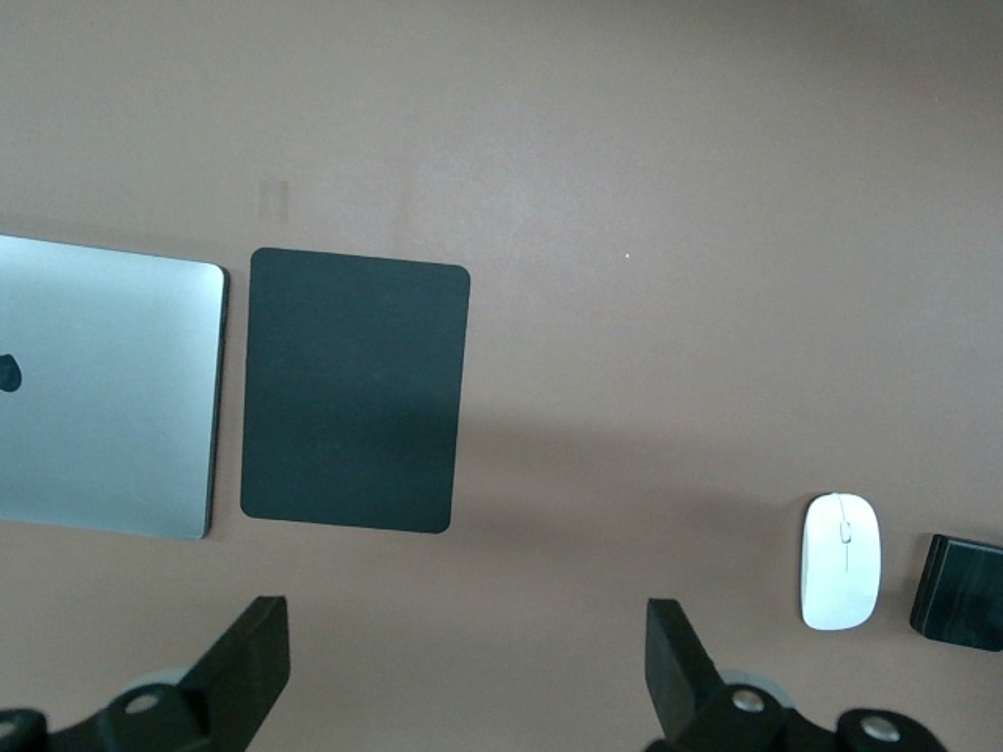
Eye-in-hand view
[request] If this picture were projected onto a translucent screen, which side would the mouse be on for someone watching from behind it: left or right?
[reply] Left.
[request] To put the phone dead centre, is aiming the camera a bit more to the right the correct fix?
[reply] Yes.
